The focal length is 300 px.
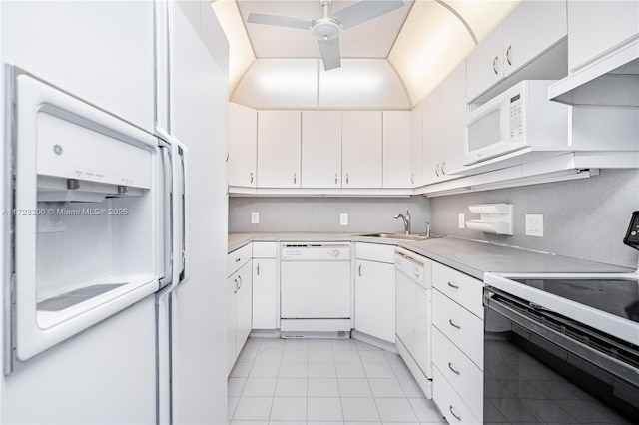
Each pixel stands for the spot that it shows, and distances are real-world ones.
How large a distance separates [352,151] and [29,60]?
2651mm

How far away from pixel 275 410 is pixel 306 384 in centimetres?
30

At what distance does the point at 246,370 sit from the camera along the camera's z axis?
210 centimetres

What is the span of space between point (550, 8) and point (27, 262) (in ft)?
5.77

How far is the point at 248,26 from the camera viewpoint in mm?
2545

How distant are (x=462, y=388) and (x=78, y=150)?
161 centimetres

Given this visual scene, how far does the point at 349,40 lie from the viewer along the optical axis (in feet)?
8.94

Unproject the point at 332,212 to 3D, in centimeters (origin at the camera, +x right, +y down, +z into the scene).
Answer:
(15, 1, 319)

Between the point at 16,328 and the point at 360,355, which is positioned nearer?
the point at 16,328

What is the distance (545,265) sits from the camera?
1.28 m

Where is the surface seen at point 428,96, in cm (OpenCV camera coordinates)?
(91, -97, 245)

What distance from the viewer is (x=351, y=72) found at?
10.0ft

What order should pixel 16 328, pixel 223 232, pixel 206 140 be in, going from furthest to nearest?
pixel 223 232 > pixel 206 140 > pixel 16 328

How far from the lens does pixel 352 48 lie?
2850 mm

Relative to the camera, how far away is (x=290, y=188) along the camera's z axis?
2.92 m

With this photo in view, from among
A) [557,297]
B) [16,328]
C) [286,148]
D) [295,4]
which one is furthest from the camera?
[286,148]

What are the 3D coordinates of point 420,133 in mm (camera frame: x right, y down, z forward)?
(906, -709, 2639)

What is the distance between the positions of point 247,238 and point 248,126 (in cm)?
111

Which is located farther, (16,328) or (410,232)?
(410,232)

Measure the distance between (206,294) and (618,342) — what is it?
1120 millimetres

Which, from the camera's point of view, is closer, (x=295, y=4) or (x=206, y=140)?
(x=206, y=140)

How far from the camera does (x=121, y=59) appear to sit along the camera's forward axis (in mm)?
603

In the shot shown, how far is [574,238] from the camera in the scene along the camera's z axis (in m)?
1.42
